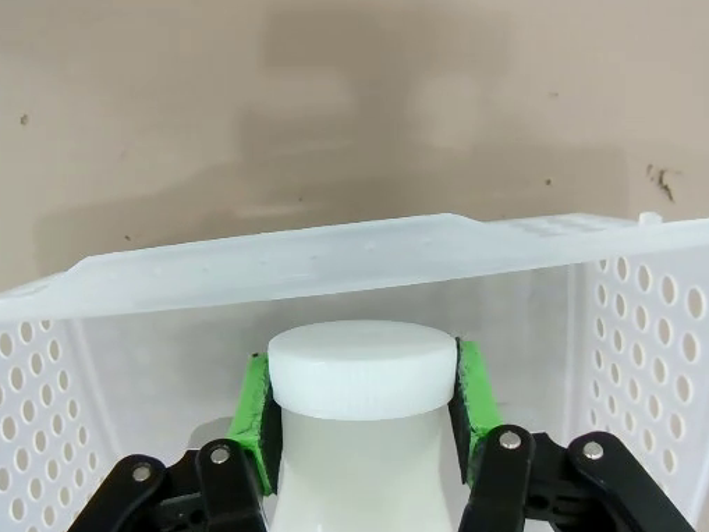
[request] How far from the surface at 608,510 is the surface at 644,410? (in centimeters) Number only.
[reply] 6.5
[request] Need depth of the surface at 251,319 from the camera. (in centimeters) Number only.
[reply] 17.1
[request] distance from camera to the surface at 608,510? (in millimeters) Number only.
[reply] 82
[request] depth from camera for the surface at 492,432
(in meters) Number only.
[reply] 0.103
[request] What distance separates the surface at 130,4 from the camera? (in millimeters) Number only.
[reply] 145
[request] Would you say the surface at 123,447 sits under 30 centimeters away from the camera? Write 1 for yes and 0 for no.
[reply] 1
